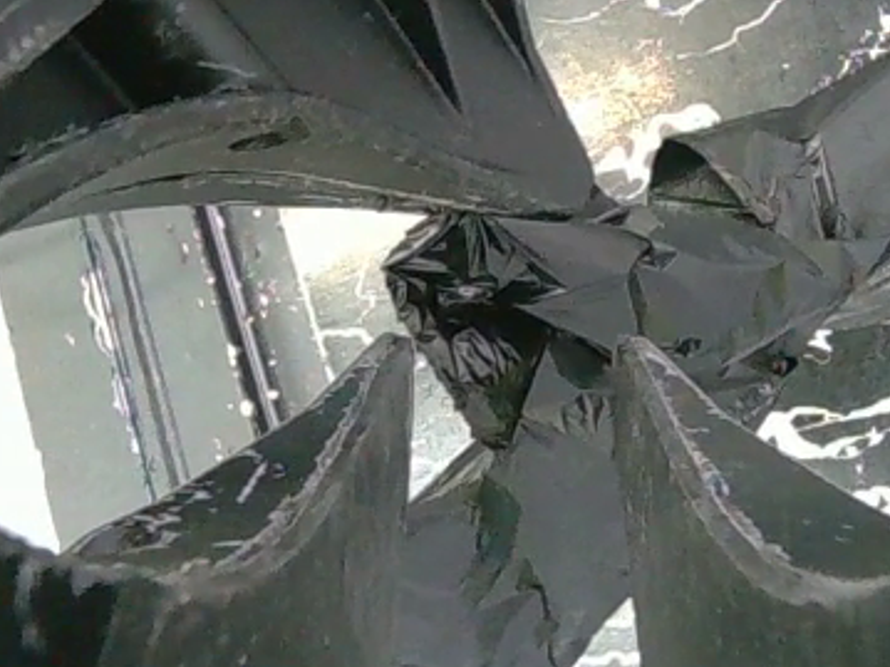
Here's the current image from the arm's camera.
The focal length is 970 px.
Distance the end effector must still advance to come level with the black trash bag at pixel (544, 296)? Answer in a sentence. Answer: Projected onto the approach axis, the distance from the fingertips to the black trash bag at pixel (544, 296) comes to 1.8cm.
